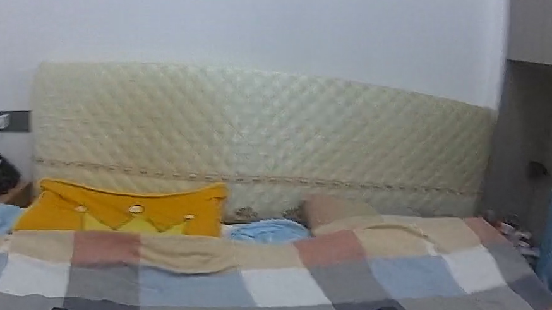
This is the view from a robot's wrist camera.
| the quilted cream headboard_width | 0.469 meters |
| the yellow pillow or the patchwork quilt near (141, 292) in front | the patchwork quilt |
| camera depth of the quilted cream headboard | 1.261 meters |
